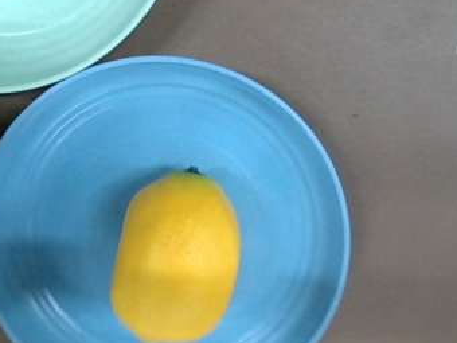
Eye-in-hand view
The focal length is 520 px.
* **the lemon located at [176, 256] size along longest axis:** 8 centimetres
* **distance from camera to the blue plate located at [282, 193]:** 28 centimetres
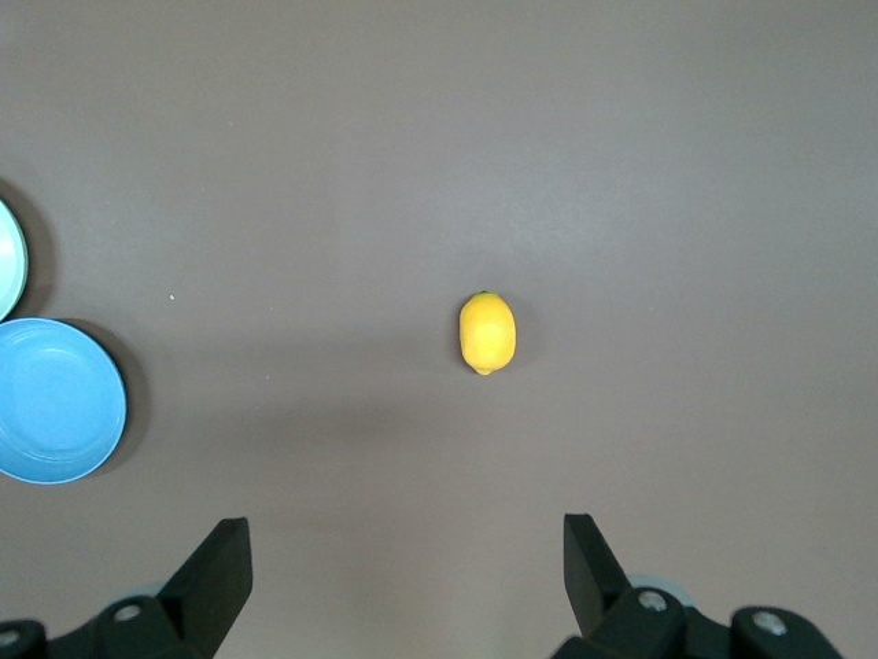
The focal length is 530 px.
* **distance from camera to the lemon located at [486, 334]:** 55 centimetres
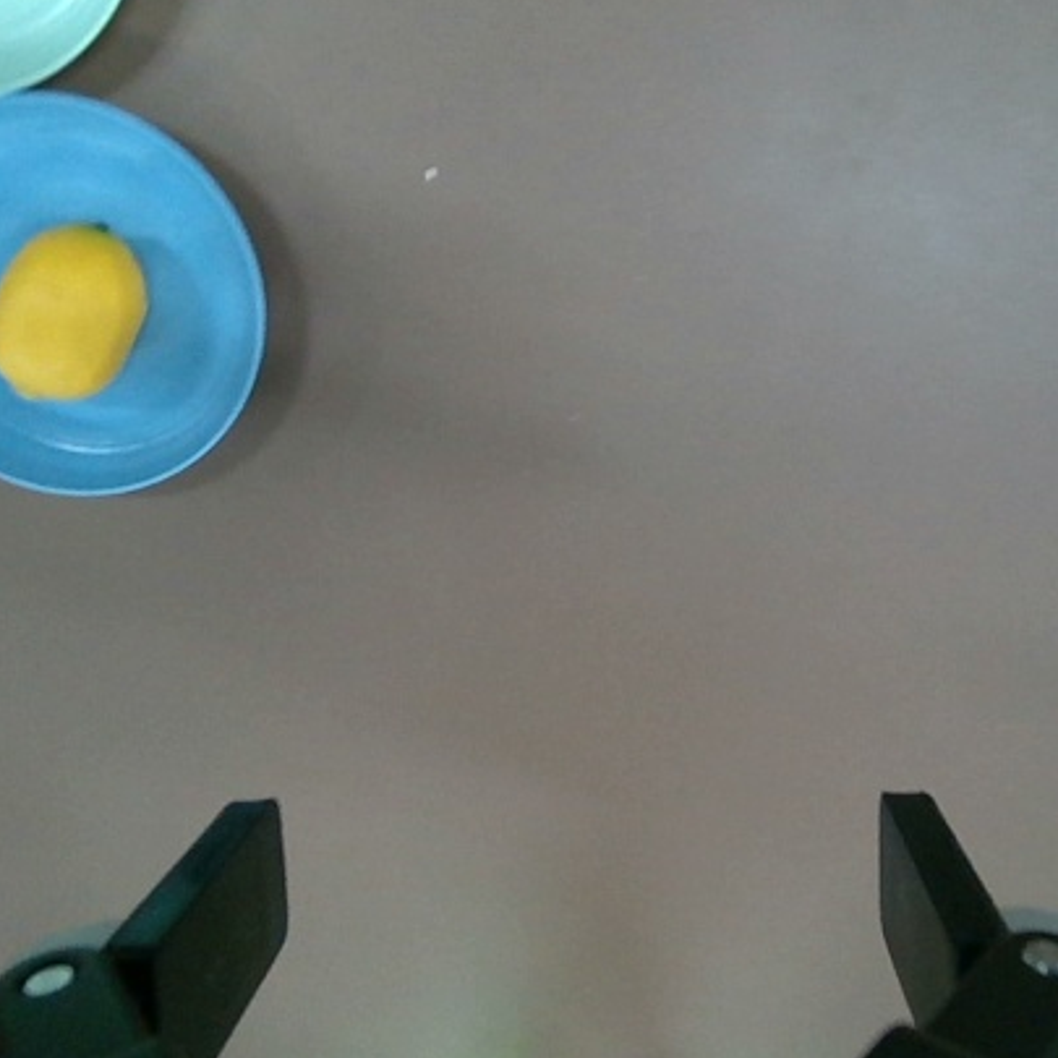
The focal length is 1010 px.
* **distance from camera to the lemon located at [66, 314]:** 46 centimetres
